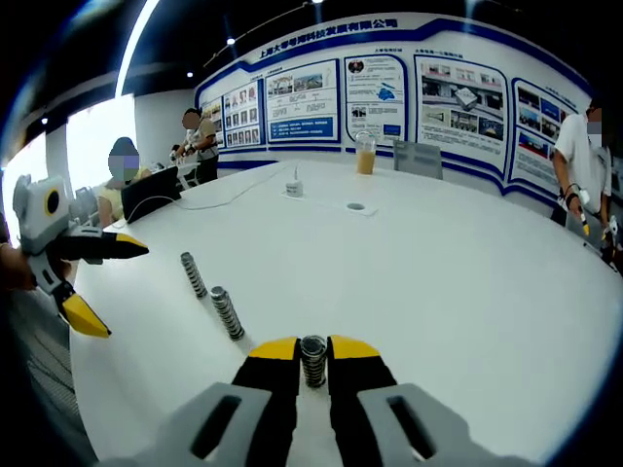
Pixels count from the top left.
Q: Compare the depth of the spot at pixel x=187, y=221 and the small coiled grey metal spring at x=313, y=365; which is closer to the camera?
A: The small coiled grey metal spring at x=313, y=365
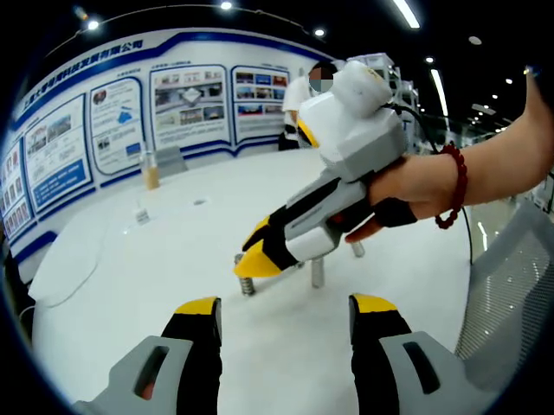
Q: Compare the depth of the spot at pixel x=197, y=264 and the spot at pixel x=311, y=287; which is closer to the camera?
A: The spot at pixel x=311, y=287
